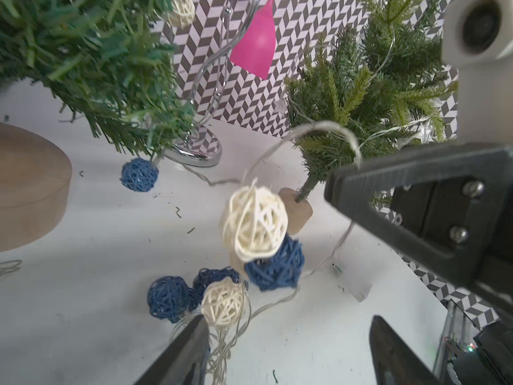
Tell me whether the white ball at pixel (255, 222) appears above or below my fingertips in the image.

above

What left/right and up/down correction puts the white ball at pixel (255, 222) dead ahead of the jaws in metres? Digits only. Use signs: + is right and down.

(-0.01, -0.03)

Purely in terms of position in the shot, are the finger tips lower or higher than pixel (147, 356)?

higher

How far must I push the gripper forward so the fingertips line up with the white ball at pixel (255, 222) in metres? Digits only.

0.02

